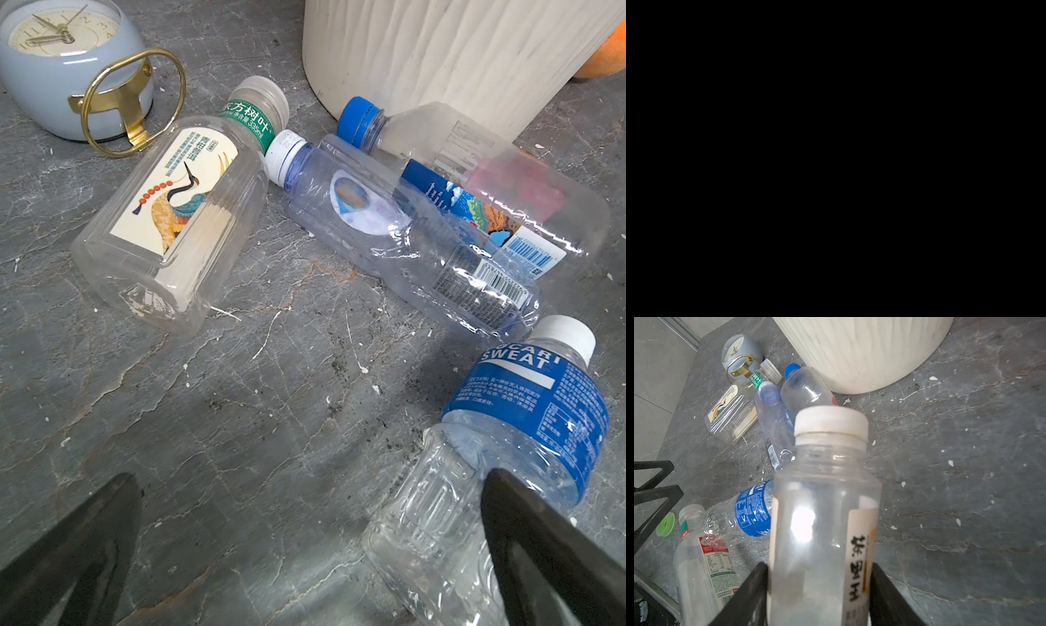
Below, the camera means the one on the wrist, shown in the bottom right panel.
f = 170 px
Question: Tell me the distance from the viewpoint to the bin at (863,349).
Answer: 19.0 centimeters

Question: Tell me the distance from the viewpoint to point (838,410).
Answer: 7.6 centimeters

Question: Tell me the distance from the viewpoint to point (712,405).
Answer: 41.6 centimeters

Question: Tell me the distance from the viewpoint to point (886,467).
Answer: 22.1 centimeters

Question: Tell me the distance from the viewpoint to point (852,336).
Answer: 17.6 centimeters

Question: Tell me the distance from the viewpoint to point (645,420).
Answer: 49.1 centimeters

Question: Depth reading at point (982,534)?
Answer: 17.5 centimeters

